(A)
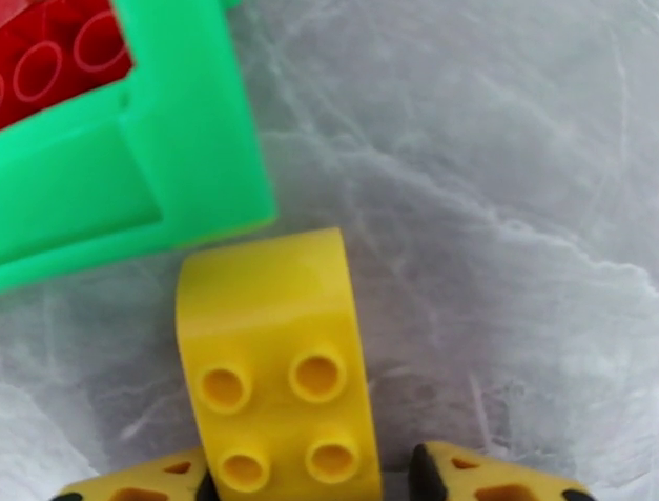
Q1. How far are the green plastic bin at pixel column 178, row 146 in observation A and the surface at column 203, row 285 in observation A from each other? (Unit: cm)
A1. My estimate is 3.3 centimetres.

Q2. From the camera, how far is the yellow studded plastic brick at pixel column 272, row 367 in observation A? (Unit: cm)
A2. The depth is 7.2 centimetres.

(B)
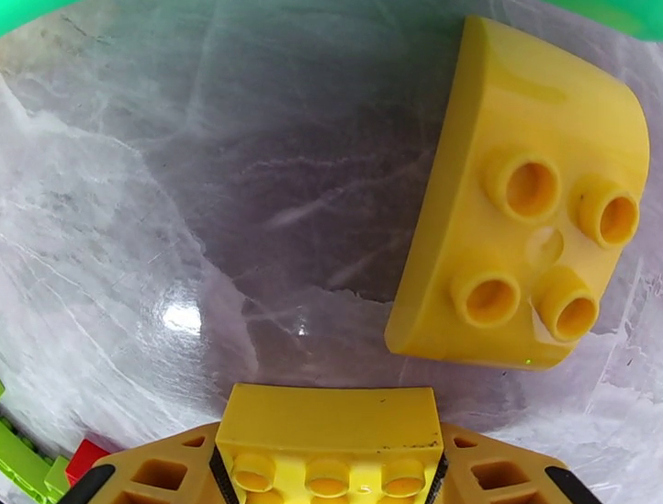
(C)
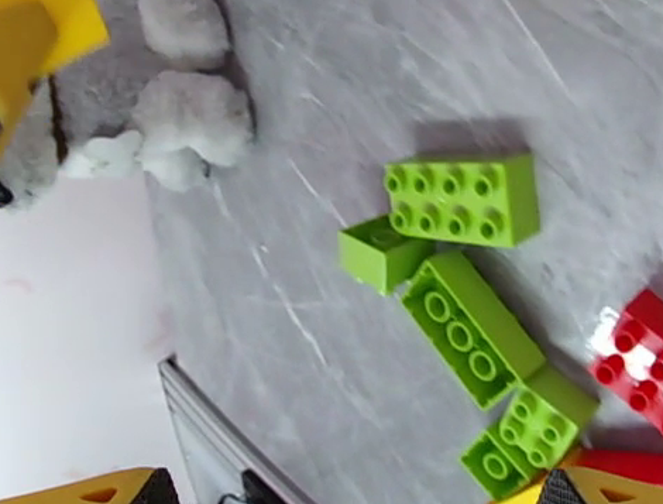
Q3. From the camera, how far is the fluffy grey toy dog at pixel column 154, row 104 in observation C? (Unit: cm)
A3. It's roughly 33.4 centimetres from the lens.

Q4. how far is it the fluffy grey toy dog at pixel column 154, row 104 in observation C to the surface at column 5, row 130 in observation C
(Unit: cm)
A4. roughly 19.1 centimetres

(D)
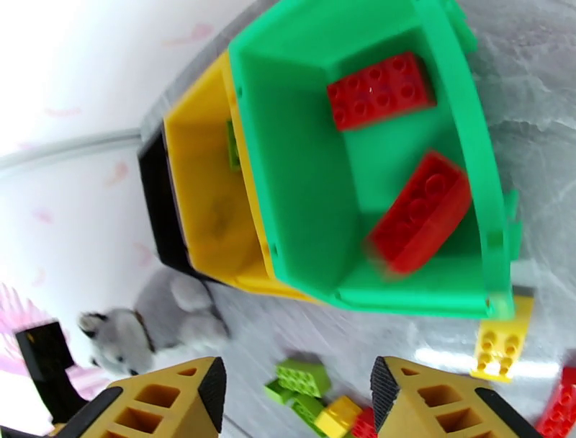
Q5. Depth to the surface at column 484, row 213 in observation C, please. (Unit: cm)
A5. The depth is 21.8 centimetres.

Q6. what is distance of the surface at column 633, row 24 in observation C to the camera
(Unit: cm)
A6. Roughly 16.3 centimetres from the viewpoint.

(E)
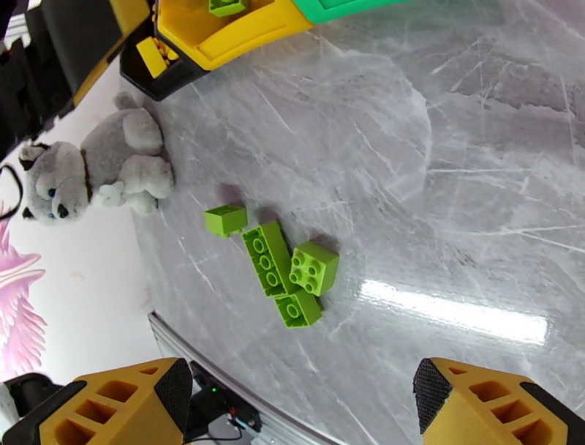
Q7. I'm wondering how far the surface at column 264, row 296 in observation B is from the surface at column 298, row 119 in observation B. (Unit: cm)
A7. 3.6 centimetres or so.

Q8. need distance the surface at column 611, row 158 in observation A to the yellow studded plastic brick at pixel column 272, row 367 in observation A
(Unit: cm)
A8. The distance is about 9.3 centimetres.

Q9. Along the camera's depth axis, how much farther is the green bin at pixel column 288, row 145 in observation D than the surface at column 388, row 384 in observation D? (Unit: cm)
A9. 8.8 centimetres, approximately.

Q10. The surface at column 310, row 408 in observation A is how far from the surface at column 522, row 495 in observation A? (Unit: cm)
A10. About 4.3 centimetres, straight-line.

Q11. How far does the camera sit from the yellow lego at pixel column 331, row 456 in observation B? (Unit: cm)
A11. About 7.2 centimetres.

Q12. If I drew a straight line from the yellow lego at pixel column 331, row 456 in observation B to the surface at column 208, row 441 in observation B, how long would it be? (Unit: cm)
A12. About 2.9 centimetres, straight-line.

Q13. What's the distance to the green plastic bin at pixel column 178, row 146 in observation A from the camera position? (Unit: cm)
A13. Roughly 5.1 centimetres.

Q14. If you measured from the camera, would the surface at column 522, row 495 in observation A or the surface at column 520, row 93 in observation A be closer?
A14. That would be the surface at column 522, row 495 in observation A.

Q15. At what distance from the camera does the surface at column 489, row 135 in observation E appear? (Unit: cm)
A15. The surface at column 489, row 135 in observation E sits about 14.8 centimetres away.

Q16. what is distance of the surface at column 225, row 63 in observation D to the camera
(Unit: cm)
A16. Depth: 16.3 centimetres.

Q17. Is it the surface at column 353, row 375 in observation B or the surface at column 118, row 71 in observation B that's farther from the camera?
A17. The surface at column 353, row 375 in observation B, it's more distant.

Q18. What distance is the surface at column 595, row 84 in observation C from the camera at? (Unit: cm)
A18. 18.3 centimetres or so.

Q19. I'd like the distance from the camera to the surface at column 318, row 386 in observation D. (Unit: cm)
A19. Around 27.6 centimetres.

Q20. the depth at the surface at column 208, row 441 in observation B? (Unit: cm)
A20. 7.8 centimetres.

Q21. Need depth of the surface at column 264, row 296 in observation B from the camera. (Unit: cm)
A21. Around 7.9 centimetres.

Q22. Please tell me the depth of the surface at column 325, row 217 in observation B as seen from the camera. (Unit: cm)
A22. Looks like 7.1 centimetres.

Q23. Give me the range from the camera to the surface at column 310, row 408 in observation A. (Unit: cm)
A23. Roughly 7.2 centimetres from the viewpoint.

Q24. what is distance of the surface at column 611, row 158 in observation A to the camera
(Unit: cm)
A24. Its depth is about 9.2 centimetres.

